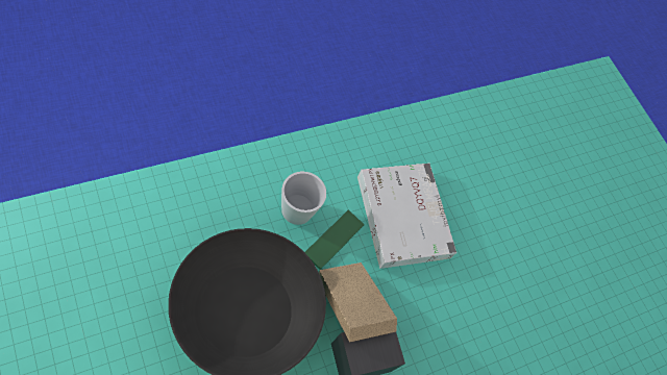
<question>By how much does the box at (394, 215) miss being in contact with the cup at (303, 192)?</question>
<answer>Roughly 0.075 metres</answer>
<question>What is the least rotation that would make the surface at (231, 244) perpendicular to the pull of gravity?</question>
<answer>Roughly 53°</answer>
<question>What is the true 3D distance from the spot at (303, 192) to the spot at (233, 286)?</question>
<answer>Roughly 0.168 metres</answer>
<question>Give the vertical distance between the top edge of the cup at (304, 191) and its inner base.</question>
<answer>Roughly 0.055 metres</answer>
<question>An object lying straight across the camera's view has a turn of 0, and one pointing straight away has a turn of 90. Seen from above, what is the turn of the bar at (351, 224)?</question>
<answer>Roughly 48°</answer>
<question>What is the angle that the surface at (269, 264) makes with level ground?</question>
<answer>Roughly 36°</answer>
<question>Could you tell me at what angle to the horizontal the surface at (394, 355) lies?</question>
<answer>Roughly 0°</answer>
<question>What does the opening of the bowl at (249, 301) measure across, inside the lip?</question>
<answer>Roughly 0.190 metres</answer>
